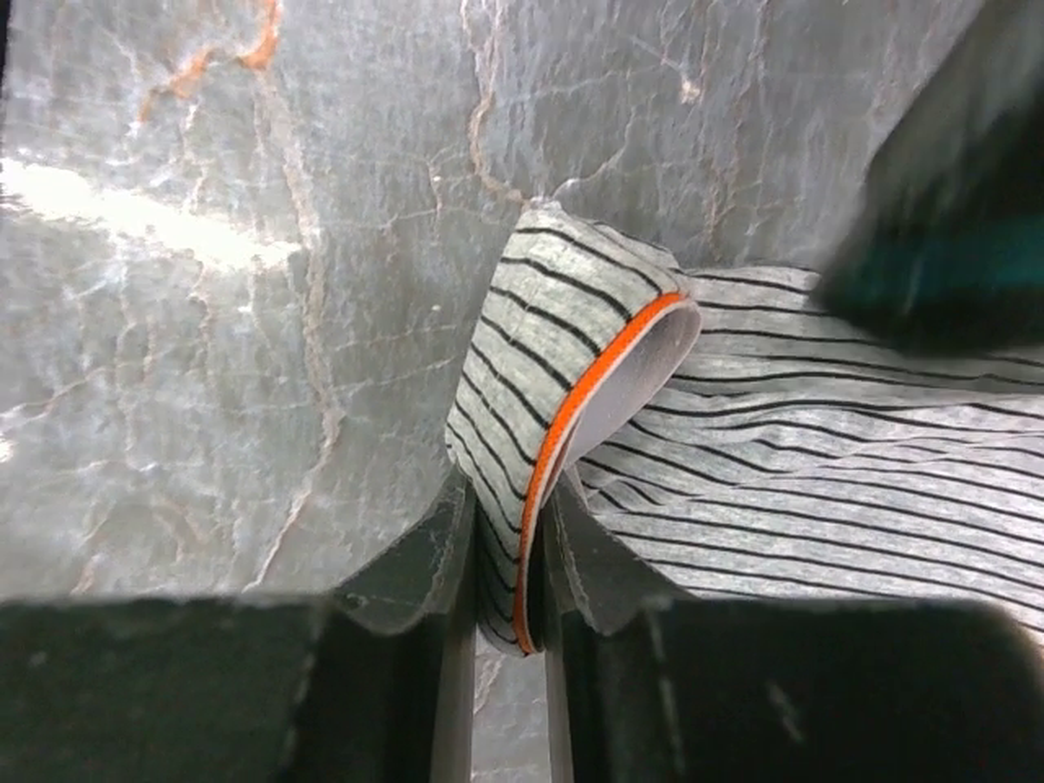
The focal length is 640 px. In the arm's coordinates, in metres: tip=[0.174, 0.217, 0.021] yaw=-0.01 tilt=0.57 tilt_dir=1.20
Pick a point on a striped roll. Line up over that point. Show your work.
Striped roll: pixel (589, 322)
Going straight down, the gripper lands at: (501, 462)
Offset right in the picture: about 0.006 m
Offset up in the picture: about 0.046 m
Picture right, in the arm's axes = (cos(yaw), sin(yaw)) = (cos(-0.01), sin(-0.01)) = (1.000, -0.010)
Picture up, in the arm's axes = (-sin(yaw), cos(yaw)) = (0.010, 1.000)
Move = offset right * picture right + offset up * picture up = 0.006 * (1.000, -0.010) + 0.046 * (0.010, 1.000) = (0.006, 0.046) m
Target = tip + move = (0.174, 0.217) + (0.006, 0.046) = (0.180, 0.263) m
Length of the move = sqrt(0.006^2 + 0.046^2) = 0.046 m
Lined up to begin with (within 0.02 m)? 0.046 >= 0.02, so no
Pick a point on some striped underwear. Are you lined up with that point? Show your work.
Striped underwear: pixel (803, 460)
Going straight down, the gripper lands at: (501, 462)
Offset right in the picture: about 0.082 m
Offset up in the picture: about -0.006 m
Picture right, in the arm's axes = (cos(yaw), sin(yaw)) = (cos(-0.01), sin(-0.01)) = (1.000, -0.010)
Picture up, in the arm's axes = (-sin(yaw), cos(yaw)) = (0.010, 1.000)
Move = offset right * picture right + offset up * picture up = 0.082 * (1.000, -0.010) + (-0.006) * (0.010, 1.000) = (0.082, -0.007) m
Target = tip + move = (0.174, 0.217) + (0.082, -0.007) = (0.256, 0.210) m
Length of the move = sqrt(0.082^2 + (-0.007)^2) = 0.082 m
Lined up (within 0.02 m)? 0.082 >= 0.02, so no
